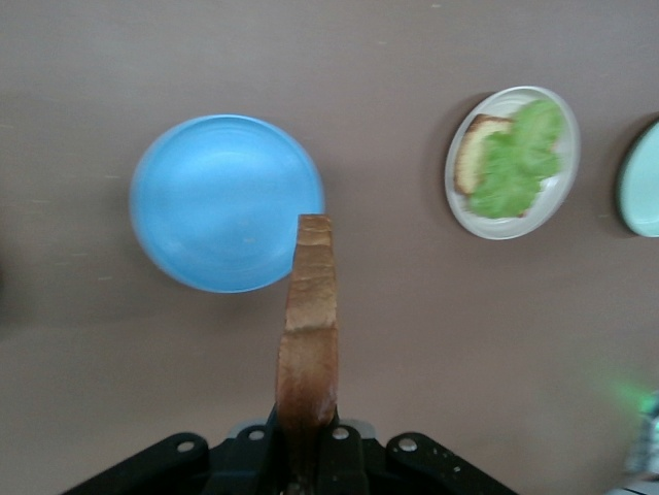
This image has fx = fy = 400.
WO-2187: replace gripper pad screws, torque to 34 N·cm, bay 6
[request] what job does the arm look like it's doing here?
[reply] making a sandwich
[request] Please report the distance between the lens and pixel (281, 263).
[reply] Approximately 0.485 meters.
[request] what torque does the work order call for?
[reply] It calls for 34 N·cm.
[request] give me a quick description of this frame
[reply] A black gripper holds a slice of bread edge-on above a grey-brown surface with a blue plate, a white plate of food and part of a pale teal dish.
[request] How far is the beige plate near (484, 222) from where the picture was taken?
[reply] Approximately 0.545 meters.
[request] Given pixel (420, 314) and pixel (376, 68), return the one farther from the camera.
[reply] Pixel (420, 314).
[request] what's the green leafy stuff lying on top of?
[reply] a slice of bread
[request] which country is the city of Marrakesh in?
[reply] Morocco
